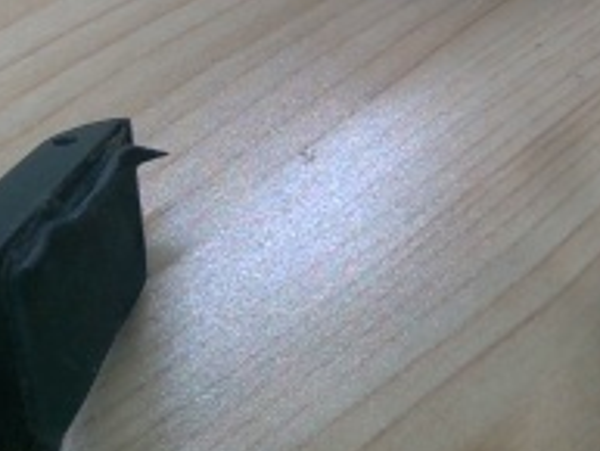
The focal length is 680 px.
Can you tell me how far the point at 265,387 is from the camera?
10.3cm

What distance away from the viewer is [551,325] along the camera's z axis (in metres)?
0.108

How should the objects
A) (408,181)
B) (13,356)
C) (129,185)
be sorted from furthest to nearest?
1. (408,181)
2. (129,185)
3. (13,356)

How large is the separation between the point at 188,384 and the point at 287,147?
0.140 feet

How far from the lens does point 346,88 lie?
0.124 m

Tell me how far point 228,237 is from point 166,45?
4.1 cm

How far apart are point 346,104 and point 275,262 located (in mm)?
33

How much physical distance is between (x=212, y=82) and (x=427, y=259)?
0.165ft

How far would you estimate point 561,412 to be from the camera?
0.336ft

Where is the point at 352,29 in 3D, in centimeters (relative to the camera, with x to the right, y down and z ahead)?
(1.0, -3.8, 13.0)

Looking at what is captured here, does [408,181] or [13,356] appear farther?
[408,181]

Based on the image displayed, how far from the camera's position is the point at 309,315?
107mm

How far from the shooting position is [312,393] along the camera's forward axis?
103 mm

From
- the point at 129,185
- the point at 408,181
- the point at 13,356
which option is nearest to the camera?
the point at 13,356

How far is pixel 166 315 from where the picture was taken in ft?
0.350

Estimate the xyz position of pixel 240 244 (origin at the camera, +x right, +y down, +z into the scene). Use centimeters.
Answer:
(-0.9, 0.3, 11.1)

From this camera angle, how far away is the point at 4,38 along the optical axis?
125 millimetres

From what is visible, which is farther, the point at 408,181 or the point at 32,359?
the point at 408,181

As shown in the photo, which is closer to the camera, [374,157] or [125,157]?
[125,157]

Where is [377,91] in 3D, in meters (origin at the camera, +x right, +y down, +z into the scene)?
(0.015, -0.025, 0.124)

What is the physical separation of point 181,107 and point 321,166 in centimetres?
2.7

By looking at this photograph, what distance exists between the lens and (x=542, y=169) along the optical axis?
11.9 cm

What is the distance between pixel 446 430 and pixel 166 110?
0.071 m
